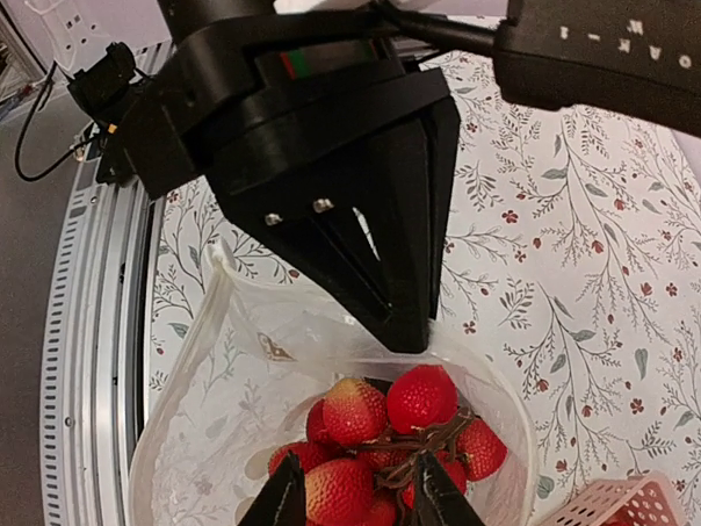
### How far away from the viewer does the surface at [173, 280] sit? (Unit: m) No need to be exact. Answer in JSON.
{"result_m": 0.38}

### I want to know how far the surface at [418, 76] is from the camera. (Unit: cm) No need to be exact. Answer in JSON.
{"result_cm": 9}

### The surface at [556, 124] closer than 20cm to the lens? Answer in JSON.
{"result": false}

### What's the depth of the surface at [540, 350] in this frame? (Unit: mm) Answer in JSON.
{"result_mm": 330}

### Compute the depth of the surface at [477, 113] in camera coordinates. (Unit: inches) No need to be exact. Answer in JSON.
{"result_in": 18}

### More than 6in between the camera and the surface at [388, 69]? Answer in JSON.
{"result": false}

